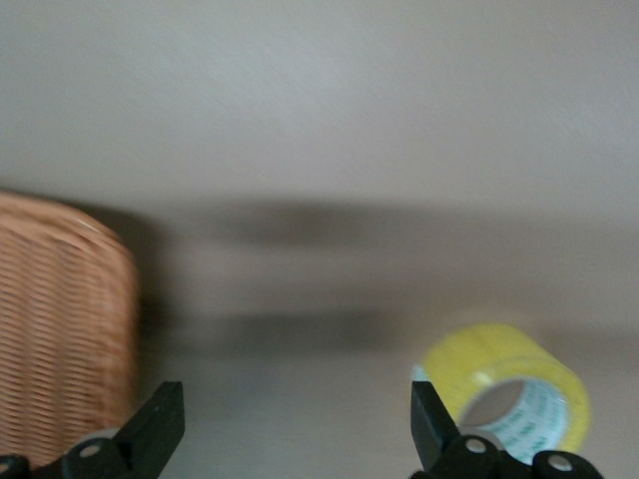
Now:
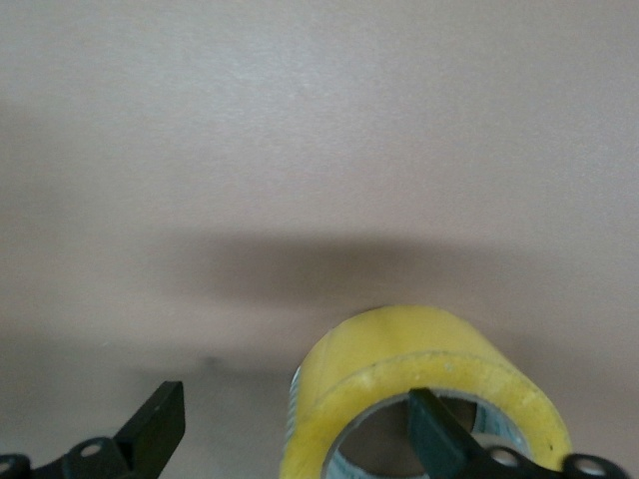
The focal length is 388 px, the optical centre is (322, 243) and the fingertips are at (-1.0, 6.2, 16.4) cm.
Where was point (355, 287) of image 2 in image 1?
[452, 310]
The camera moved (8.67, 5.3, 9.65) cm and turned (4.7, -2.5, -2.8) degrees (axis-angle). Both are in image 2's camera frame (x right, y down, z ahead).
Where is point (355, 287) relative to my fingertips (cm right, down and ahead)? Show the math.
Same point in image 1: (452, 310)
Lens distortion: small
Without the rotation = (452, 310) rotated by (-4.7, 2.5, 2.8) degrees = (469, 352)
Parallax in x = 469 − 355 = 114 px
Pixels from centre = 469 − 322 = 147 px
Depth = (focal length × move right − pixels from centre × move ahead) / parallax = (388 × 8.67 − 147 × 9.65) / 114 = (3363.96 − 1418.55) / 114 = 1945.41 / 114 = 17.1 cm
Right of the camera = (x − centre x) × depth / focal length = (355 − 322) × 17.1 / 388 = 1.5 cm
Down from the camera = (y − centre y) × depth / focal length = (287 − 243) × 17.1 / 388 = 1.9 cm
From the fingertips = (right, down, depth) − fingertips = (1.5, 1.9, 17.1) − (-1.0, 6.2, 16.4) = (2.5, -4.3, 0.7) cm
If I closed now, would that point be between the fingertips? no
